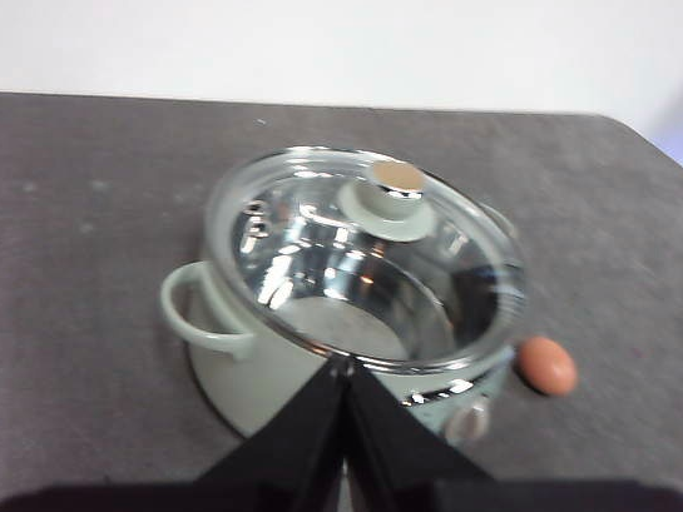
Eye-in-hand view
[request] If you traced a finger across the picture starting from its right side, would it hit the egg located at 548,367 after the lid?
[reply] No
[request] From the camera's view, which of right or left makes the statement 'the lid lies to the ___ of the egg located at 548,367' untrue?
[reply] Right
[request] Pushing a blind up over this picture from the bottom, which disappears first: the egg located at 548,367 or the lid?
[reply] The egg
